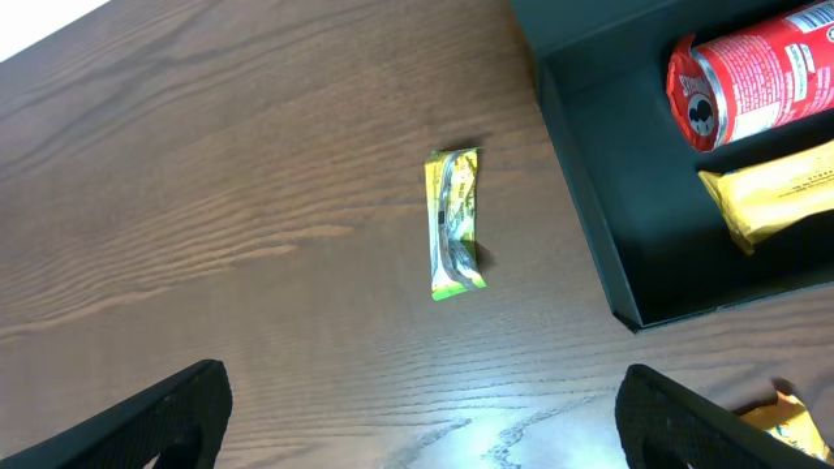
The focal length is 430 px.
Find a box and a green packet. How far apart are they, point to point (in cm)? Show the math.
Box: at (679, 274), depth: about 30.8 cm
Green packet: at (450, 164), depth: about 32.9 cm
Offset in the image plane: about 18.6 cm
Depth offset = 32.9 - 30.8 = 2.1 cm
Straight-line distance = sqrt(offset in the image plane^2 + depth offset^2) = sqrt(18.6^2 + 2.1^2) = 18.7 cm
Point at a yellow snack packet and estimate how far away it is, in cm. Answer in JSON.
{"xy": [774, 193], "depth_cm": 26.9}
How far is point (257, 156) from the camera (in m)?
0.421
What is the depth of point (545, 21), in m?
0.279
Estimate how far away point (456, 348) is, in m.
0.354
